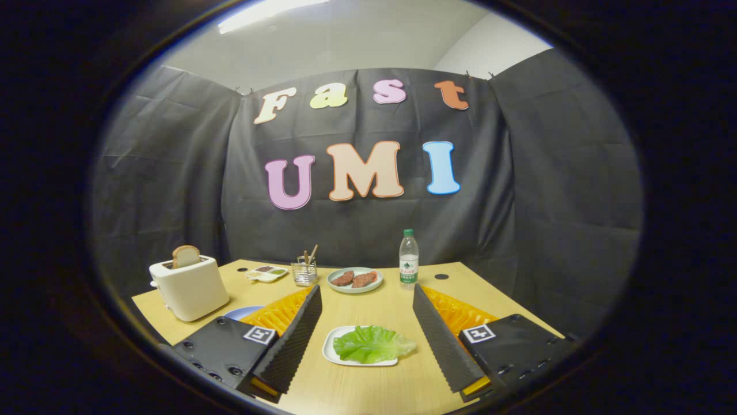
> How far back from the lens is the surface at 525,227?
74.4 centimeters
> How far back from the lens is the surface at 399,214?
94.2 centimeters
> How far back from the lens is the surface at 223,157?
90.6 centimeters
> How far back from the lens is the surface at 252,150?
97.6 centimeters
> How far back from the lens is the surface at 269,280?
64.7 centimeters
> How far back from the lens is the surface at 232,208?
95.3 centimeters
